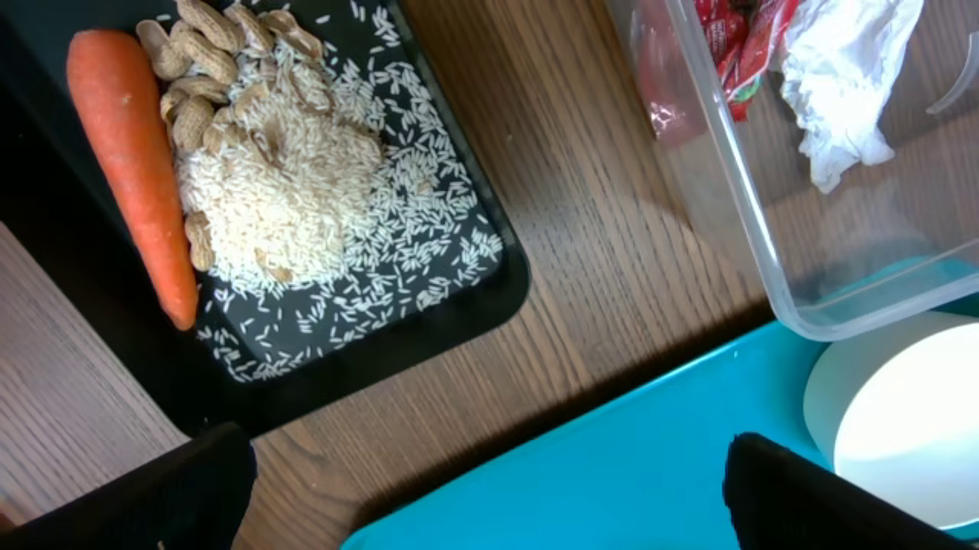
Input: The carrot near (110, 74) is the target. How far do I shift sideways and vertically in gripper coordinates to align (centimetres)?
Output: Left: 15.2 centimetres, up: 5.8 centimetres
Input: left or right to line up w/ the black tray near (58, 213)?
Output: Left
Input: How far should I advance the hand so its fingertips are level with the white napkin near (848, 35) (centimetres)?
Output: 15.6 centimetres
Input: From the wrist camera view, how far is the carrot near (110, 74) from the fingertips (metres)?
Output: 0.216 metres
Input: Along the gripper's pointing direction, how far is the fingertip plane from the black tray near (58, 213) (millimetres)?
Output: 143 millimetres
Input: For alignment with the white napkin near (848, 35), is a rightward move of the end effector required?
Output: Yes
